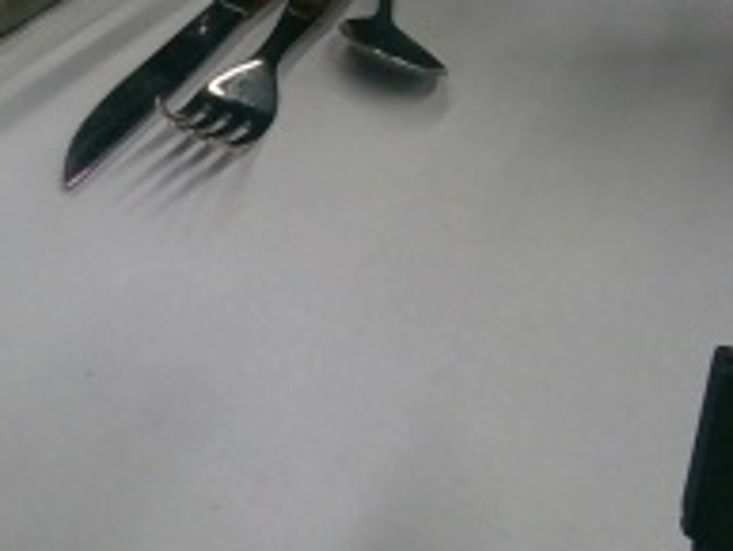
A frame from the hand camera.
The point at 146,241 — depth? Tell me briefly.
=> About 19.5 cm from the camera.
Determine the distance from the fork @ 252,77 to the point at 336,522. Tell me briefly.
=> Roughly 14.3 cm.
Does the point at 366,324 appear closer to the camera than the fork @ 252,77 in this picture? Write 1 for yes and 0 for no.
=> 1
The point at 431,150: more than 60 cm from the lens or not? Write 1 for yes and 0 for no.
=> 0
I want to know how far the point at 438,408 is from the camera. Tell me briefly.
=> Approximately 18.1 cm.
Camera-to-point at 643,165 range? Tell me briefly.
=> Approximately 26.4 cm.
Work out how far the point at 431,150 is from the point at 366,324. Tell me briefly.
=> That's roughly 7.4 cm.
